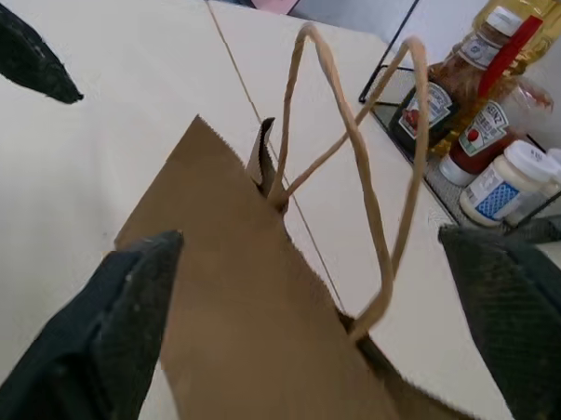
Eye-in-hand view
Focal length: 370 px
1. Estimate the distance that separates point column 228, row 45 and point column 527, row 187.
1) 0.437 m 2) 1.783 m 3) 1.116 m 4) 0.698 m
1)
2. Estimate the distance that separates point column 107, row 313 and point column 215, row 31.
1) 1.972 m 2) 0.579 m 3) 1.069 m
2)
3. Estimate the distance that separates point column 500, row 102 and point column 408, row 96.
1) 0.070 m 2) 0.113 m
2)
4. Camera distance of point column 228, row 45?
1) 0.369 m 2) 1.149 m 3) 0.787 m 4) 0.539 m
4)
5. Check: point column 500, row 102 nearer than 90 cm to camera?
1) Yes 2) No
1)
